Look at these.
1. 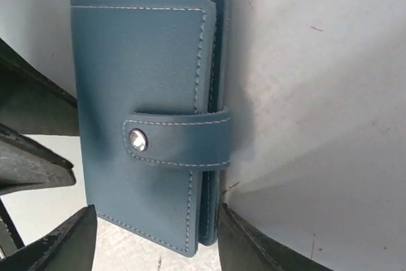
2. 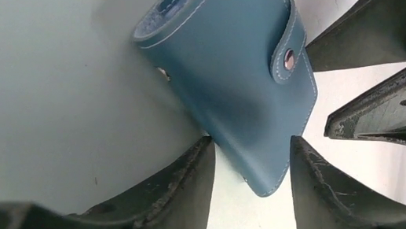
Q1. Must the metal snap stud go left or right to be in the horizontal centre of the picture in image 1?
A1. right

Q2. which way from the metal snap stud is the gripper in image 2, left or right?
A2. left

